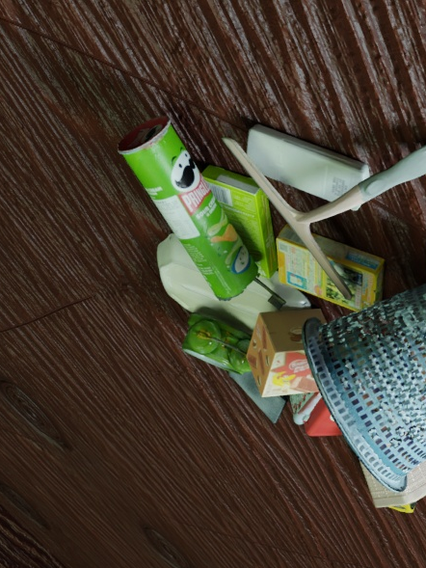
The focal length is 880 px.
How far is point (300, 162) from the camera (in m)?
0.994
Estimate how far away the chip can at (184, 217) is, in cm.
109.4
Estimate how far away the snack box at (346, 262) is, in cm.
112.5
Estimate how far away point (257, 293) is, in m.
1.270
